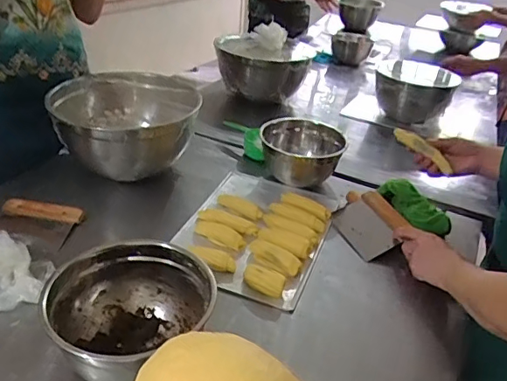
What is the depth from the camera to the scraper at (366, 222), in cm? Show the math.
Opposite edges: (347, 194), (398, 244)
True size across the line of sight ~ 13.8 cm
Size in pixels = sqrt((398 - 347)**2 + (244 - 194)**2) = 71 px
Focal length ~ 490 px
Depth = focal length * true size / size in pixels = 490 * 13.8 / 71 = 95.2 cm
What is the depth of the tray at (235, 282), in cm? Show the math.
Opposite edges: (171, 238), (303, 290)
True size across the line of sight ~ 26.7 cm
Size in pixels = sqrt((303 - 171)**2 + (290 - 238)**2) = 142 px
Depth = focal length * true size / size in pixels = 490 * 26.7 / 142 = 92.1 cm
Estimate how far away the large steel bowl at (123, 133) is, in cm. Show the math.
Opposite edges: (44, 103), (202, 103)
True size across the line of sight ~ 33.4 cm
Size in pixels = 202 - 44 = 158 px
Depth = focal length * true size / size in pixels = 490 * 33.4 / 158 = 103.6 cm
